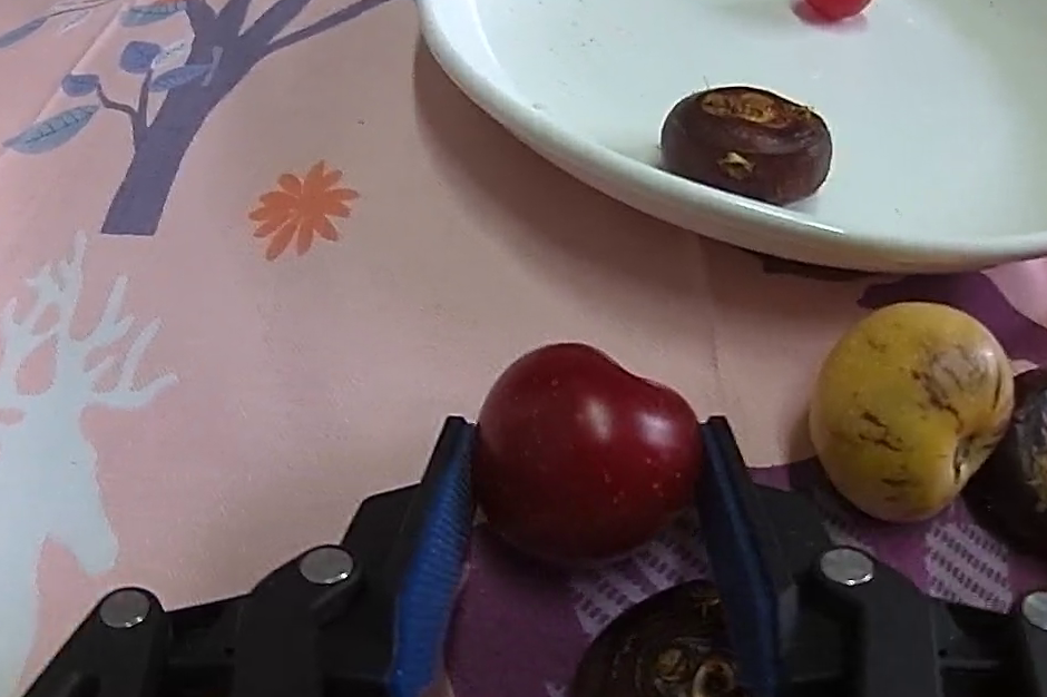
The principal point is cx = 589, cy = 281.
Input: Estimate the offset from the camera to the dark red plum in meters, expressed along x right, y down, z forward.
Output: (0.001, 0.030, 0.101)
